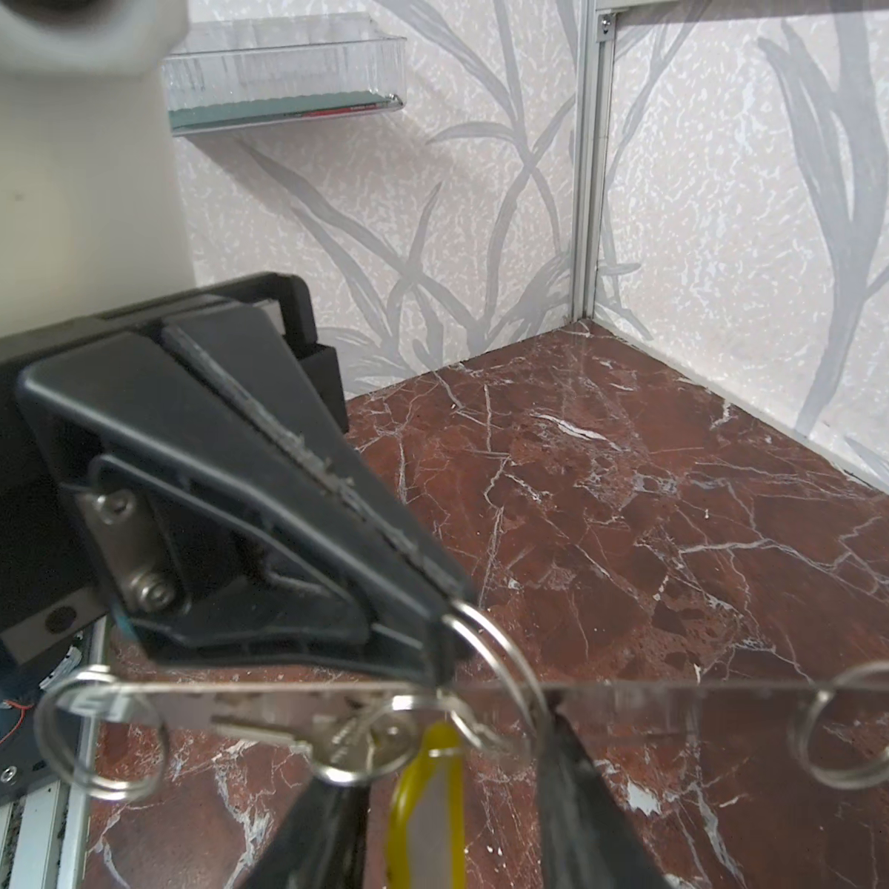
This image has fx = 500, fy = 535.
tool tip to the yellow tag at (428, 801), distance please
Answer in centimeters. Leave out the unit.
1.1
